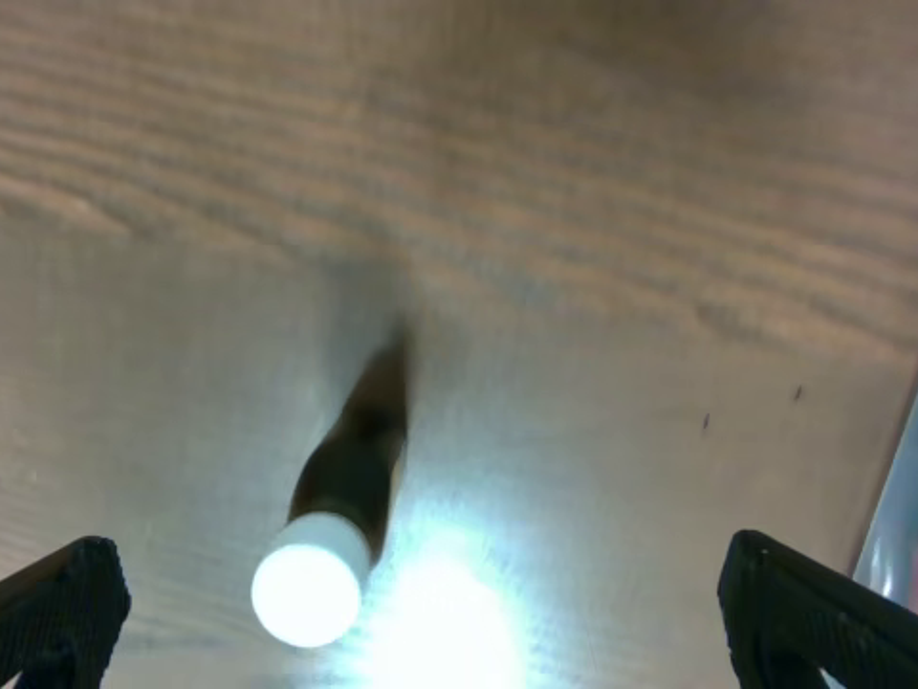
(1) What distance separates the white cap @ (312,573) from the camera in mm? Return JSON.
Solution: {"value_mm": 165}
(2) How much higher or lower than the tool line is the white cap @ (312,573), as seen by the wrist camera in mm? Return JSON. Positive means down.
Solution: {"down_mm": 55}
